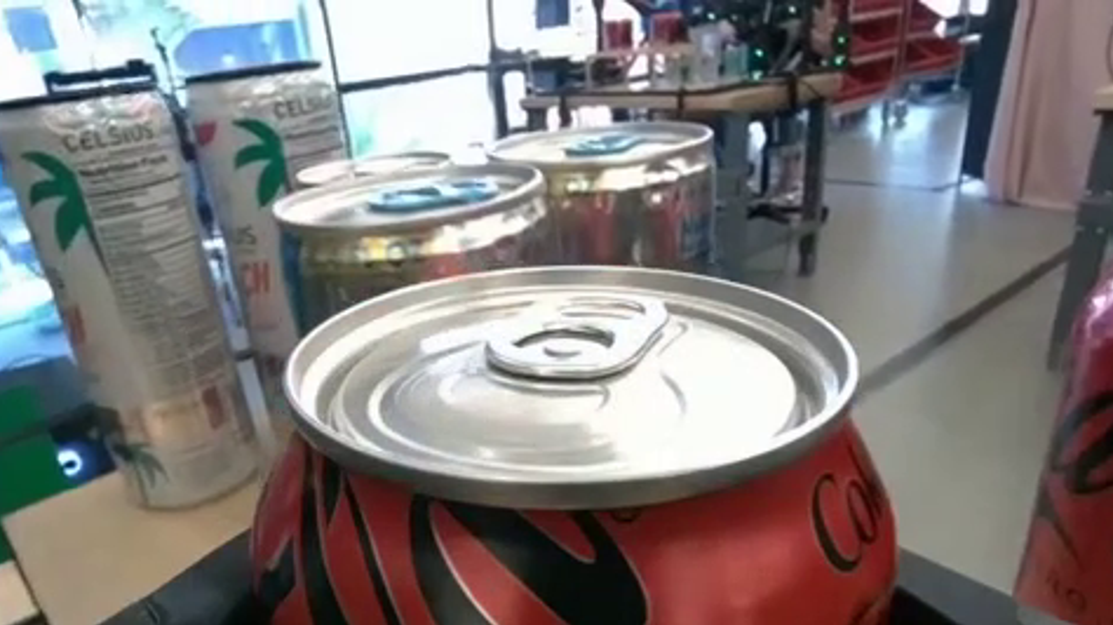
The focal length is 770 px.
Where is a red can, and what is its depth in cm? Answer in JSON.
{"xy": [576, 532], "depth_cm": 6.2}
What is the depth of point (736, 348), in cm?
8.1
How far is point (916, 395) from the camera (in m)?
2.323
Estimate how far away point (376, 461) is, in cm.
6.5
